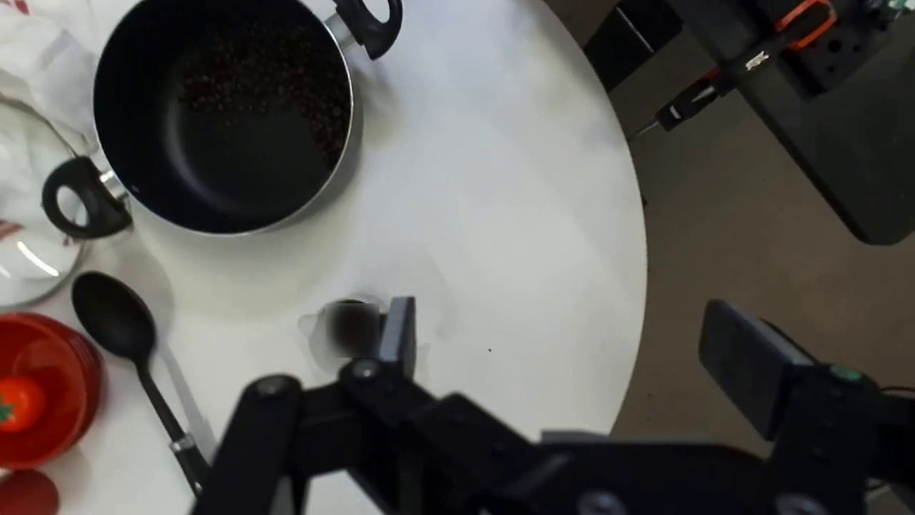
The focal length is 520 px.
Input: Not the length, the width: how wide is the handle at 74,176? Round it. Tell me briefly.
Output: The span of the handle at 74,176 from edge to edge is 6cm.
